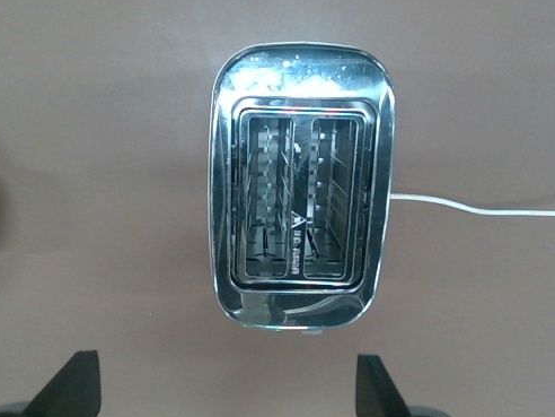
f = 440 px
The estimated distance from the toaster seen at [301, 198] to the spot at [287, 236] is 3.6 centimetres.
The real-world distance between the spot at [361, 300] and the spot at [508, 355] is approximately 36.0 centimetres.
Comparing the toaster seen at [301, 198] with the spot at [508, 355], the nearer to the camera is the toaster seen at [301, 198].
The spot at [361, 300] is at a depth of 40.1 centimetres.
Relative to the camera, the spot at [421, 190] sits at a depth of 56.4 centimetres.
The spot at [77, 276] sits 56.9 centimetres from the camera.
